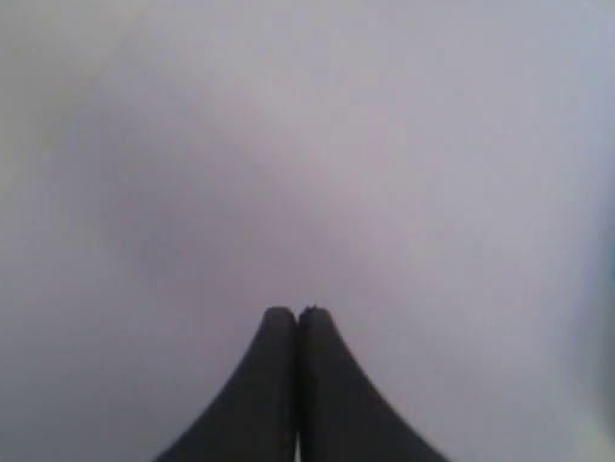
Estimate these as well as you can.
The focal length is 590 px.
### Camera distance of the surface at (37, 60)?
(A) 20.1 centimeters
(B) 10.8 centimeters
(A)

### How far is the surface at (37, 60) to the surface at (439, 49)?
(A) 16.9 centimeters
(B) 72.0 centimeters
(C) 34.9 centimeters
(A)

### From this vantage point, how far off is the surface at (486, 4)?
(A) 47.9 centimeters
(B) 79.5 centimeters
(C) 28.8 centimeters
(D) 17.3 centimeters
(C)

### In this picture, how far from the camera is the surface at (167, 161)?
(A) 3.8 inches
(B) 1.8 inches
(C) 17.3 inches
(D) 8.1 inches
(D)

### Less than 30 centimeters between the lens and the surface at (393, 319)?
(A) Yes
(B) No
(A)

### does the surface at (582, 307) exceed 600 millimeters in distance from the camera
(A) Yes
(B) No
(B)

